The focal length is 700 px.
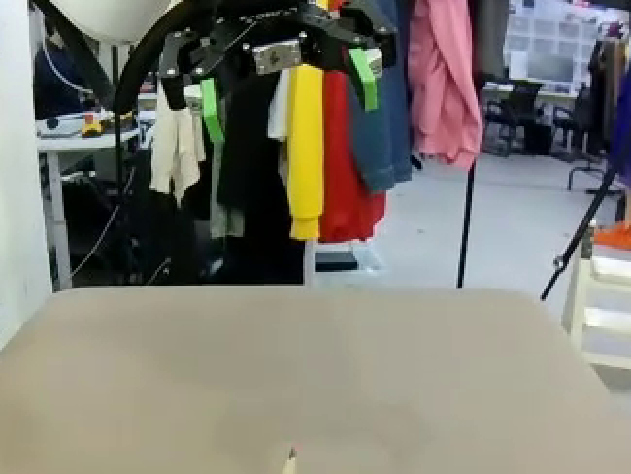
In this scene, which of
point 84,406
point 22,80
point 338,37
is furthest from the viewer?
point 22,80

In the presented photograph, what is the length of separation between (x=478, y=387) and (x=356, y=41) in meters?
0.342

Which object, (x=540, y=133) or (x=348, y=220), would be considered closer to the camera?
(x=348, y=220)

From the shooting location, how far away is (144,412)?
57.1 centimetres

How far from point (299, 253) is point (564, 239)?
2.793 meters

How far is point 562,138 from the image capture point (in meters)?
5.725

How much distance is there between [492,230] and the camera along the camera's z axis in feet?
14.293

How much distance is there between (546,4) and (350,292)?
537.5 centimetres

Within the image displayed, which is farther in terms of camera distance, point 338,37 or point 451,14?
point 451,14

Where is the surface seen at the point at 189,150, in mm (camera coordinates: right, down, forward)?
(-335, -237, 1871)

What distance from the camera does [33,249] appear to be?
1883 mm

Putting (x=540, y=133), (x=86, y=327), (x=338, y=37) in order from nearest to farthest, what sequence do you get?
1. (x=338, y=37)
2. (x=86, y=327)
3. (x=540, y=133)

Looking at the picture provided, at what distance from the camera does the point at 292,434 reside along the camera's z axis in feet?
1.788

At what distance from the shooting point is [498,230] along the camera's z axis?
4.414 metres

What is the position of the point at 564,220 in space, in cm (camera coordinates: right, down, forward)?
(171.2, -14.9, 467.7)

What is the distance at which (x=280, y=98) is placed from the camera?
1728 mm

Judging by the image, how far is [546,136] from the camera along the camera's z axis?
5.756m

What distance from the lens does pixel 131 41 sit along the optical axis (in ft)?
1.997

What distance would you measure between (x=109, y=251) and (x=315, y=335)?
9.819ft

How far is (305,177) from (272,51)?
1.291 meters

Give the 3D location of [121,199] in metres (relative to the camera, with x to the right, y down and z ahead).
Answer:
(-0.852, -0.180, 3.040)

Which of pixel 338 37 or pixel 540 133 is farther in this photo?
pixel 540 133

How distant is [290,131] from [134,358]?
1126 mm
